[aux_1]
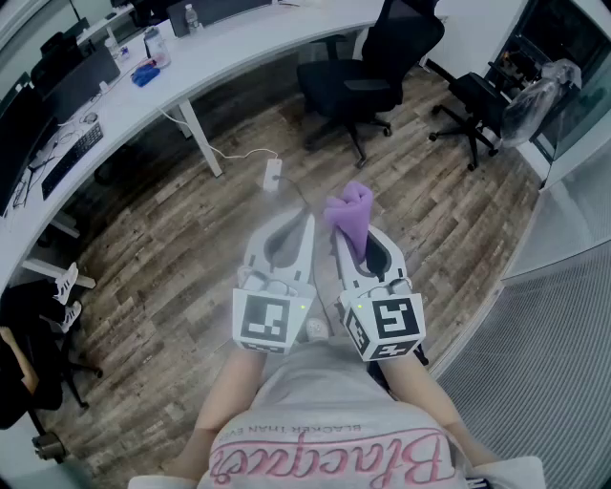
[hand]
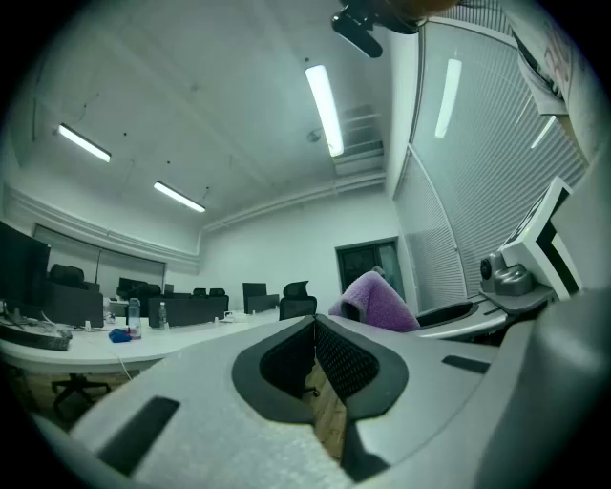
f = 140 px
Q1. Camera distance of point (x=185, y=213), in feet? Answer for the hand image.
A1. approx. 10.5 ft

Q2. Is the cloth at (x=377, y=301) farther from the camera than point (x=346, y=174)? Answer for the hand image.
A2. no

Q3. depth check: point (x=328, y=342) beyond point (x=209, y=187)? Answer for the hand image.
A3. no

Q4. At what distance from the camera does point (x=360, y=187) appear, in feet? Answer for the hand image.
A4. approx. 8.9 ft

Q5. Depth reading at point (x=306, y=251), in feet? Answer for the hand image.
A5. approx. 9.2 ft

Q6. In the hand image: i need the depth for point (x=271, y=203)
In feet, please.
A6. approx. 10.1 ft

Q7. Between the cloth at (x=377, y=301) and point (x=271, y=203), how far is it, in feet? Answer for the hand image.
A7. approx. 10.7 ft

